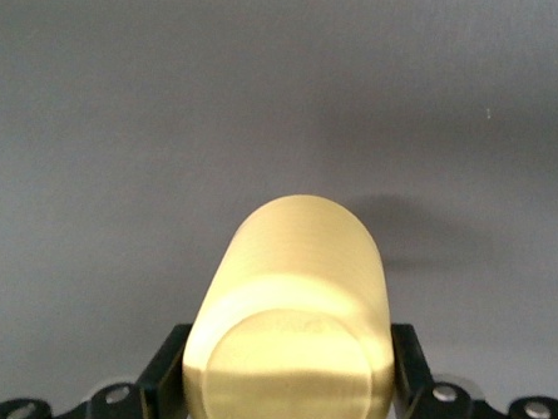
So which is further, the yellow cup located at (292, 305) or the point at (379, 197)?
point at (379, 197)
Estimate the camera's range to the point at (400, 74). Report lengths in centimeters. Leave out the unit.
24.2
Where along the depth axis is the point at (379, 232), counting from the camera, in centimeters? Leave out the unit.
25.8
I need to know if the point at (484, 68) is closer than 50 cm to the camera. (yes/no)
yes
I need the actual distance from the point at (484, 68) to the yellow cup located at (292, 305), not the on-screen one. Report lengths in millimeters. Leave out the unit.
179
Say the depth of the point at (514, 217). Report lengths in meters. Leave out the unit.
0.248
